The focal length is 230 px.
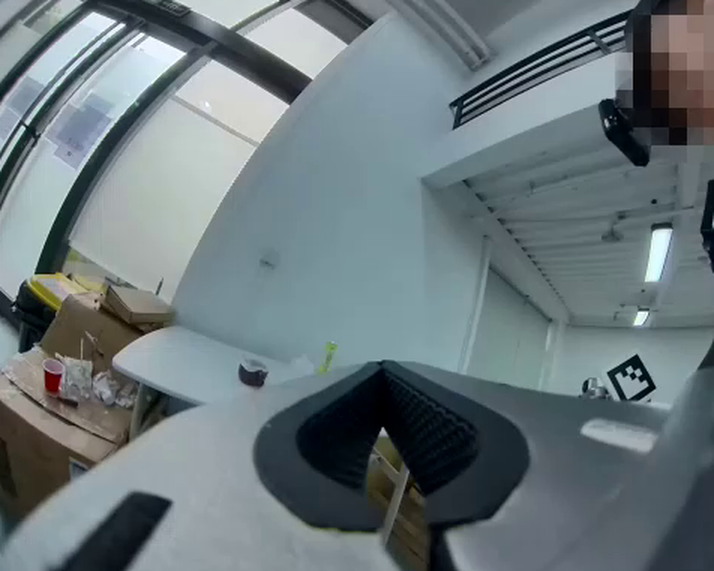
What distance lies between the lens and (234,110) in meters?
1.33

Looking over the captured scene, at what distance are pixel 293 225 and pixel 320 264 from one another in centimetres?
29.0

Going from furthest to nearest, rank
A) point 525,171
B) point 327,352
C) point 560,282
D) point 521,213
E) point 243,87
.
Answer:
1. point 560,282
2. point 521,213
3. point 525,171
4. point 243,87
5. point 327,352

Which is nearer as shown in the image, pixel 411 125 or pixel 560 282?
pixel 411 125

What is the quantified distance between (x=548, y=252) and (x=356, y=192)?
8.638 ft

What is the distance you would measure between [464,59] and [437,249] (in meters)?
2.92

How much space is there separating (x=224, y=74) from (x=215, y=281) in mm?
1713

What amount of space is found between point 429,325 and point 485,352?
4.286 ft

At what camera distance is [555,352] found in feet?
13.26

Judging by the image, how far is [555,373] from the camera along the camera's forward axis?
3.89 meters

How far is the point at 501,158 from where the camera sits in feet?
4.25

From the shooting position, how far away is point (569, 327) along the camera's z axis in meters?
3.96

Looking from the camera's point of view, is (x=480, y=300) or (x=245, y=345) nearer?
(x=245, y=345)

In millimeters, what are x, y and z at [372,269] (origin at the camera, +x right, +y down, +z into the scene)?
(111, -115, 1584)

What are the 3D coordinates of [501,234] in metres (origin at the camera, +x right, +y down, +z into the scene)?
(1.689, -0.565, 2.297)

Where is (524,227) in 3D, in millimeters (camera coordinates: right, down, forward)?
(1904, -627, 2137)

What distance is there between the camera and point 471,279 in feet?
7.21

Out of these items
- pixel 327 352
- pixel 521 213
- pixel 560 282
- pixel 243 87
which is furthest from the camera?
pixel 560 282

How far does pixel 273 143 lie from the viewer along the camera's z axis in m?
1.19

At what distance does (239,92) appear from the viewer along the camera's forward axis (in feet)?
4.33

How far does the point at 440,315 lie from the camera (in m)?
1.96

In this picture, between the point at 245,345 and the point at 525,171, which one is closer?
the point at 245,345

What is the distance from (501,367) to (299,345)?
2984mm
